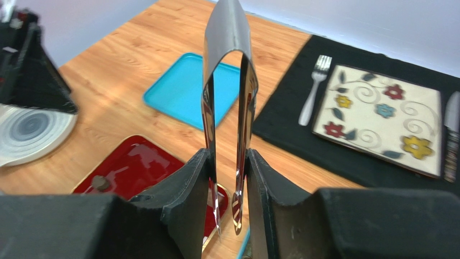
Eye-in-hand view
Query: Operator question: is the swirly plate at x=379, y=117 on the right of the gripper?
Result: yes
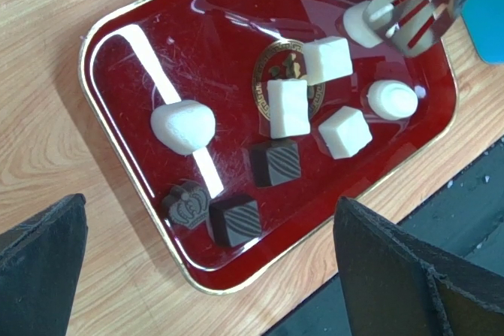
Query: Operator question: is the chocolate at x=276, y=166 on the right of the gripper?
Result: yes
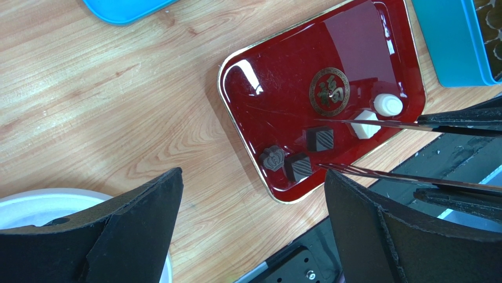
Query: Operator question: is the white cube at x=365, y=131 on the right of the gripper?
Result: yes
